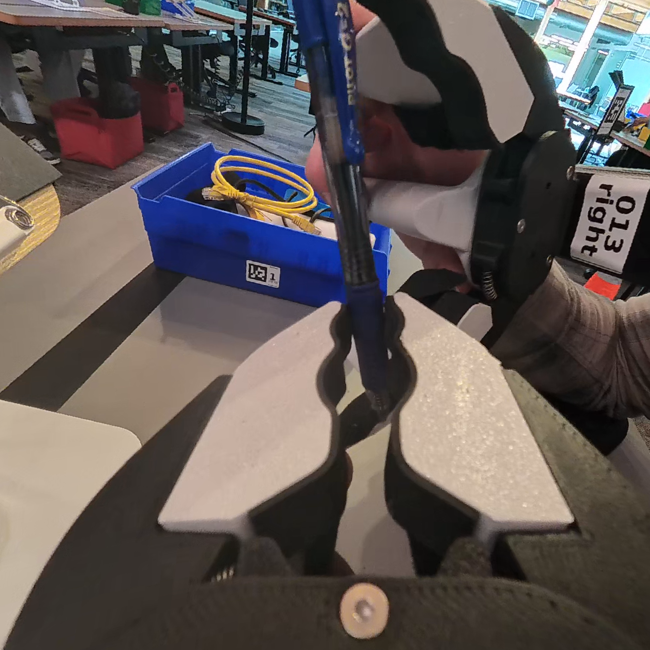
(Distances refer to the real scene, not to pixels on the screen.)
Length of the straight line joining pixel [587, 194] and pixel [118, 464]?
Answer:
34.3 cm.
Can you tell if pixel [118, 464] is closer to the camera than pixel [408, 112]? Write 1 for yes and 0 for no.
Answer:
0
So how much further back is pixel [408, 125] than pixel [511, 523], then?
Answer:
10.0 cm.
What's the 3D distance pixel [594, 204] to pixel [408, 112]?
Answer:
9.4 cm.
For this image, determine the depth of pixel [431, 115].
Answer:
15.0 cm.
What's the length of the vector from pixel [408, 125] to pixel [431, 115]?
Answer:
1.2 cm.
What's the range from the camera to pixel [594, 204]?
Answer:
16.9 cm.
